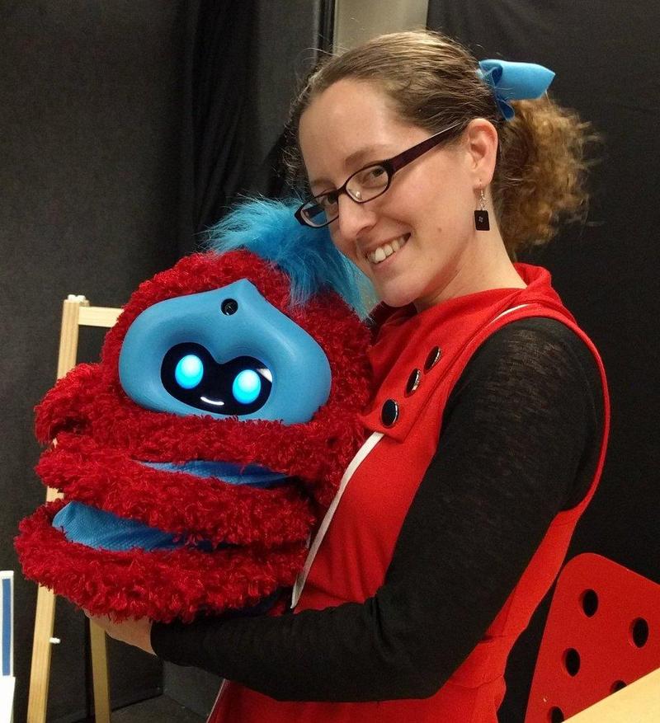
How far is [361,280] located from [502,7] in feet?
3.61

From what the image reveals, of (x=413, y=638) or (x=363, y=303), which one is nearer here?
(x=413, y=638)

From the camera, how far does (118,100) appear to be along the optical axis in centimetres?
190

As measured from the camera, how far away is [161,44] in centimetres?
196

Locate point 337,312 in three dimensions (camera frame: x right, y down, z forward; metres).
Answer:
(0.01, -0.06, 0.86)

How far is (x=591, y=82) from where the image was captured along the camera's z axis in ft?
5.08

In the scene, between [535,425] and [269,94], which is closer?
[535,425]

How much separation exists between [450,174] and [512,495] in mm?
365

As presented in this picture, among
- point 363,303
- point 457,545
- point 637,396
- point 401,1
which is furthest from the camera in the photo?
point 401,1

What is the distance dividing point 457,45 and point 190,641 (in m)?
0.76

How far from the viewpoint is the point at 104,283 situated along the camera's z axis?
6.44ft

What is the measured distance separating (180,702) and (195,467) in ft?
6.00

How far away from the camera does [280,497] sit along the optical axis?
756 mm

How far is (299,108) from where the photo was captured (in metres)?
0.84

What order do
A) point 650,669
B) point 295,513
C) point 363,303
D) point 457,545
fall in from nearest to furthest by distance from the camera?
point 457,545 < point 295,513 < point 363,303 < point 650,669

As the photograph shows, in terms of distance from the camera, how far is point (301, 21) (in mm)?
1929

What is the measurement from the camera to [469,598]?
599mm

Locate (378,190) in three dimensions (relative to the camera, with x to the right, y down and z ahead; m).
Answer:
(0.05, -0.19, 0.77)

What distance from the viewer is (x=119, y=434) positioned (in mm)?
774

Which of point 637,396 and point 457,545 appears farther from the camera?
point 637,396

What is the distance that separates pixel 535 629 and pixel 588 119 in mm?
1206

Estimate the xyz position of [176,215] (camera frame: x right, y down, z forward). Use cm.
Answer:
(-46, -44, 208)

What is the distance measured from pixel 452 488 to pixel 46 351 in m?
1.53
